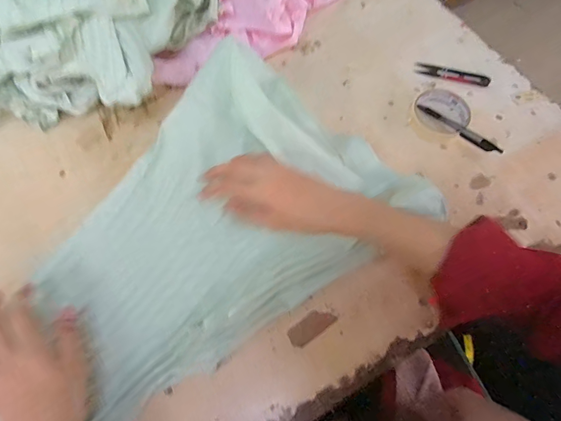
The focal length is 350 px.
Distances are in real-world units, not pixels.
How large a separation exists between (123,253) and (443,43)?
594 mm

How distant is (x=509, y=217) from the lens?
1.450ft

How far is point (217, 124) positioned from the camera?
0.417 meters

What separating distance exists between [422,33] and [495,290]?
450mm

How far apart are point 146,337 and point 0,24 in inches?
15.92

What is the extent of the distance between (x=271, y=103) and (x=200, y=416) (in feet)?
1.126

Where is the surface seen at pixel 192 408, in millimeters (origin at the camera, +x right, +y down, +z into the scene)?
(-89, 202, 382)

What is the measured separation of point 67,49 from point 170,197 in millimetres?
234

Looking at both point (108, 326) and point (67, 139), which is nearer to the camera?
point (108, 326)

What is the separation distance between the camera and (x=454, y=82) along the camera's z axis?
52.1 cm

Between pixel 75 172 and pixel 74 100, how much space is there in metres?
0.109

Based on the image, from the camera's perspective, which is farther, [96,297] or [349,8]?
[349,8]

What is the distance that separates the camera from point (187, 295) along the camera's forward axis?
1.357 ft

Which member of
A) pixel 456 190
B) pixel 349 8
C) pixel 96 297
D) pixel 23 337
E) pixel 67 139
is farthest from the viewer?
pixel 349 8

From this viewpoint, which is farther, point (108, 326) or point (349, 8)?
point (349, 8)

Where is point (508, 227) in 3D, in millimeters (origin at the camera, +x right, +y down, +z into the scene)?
(297, 21, 440)

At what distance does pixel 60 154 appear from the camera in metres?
0.501

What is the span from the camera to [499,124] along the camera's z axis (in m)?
0.495

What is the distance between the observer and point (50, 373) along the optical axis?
348mm

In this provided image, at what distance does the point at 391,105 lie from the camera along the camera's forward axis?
520mm

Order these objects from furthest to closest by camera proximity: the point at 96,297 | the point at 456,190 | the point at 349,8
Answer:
the point at 349,8, the point at 456,190, the point at 96,297

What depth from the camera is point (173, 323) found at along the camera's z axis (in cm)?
40.4

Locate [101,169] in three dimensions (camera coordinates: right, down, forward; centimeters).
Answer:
(-24.5, -5.8, 48.5)
